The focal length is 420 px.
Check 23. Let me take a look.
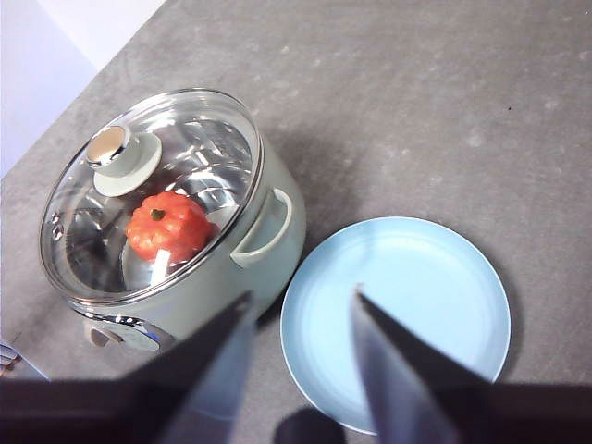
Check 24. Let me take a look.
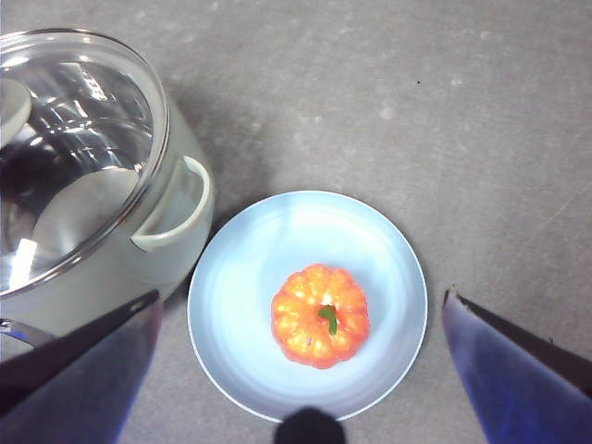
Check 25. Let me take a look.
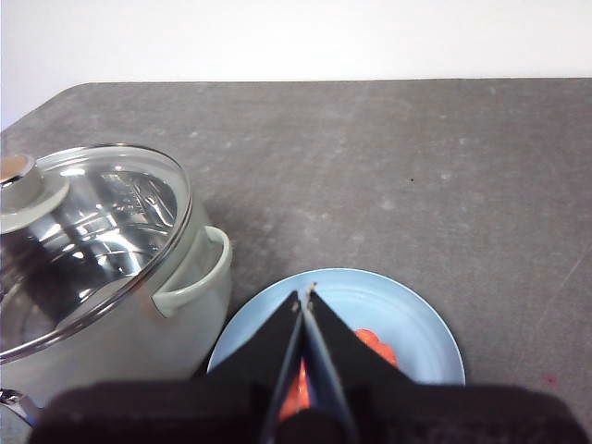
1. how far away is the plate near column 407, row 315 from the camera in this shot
About 369mm
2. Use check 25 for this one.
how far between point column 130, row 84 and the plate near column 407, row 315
About 823mm
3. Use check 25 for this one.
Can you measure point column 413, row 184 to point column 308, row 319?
About 436mm
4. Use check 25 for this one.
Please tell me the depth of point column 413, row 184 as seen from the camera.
About 517mm
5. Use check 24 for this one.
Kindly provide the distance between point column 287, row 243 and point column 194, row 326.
About 111mm
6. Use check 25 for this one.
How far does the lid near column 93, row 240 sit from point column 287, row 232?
About 204mm
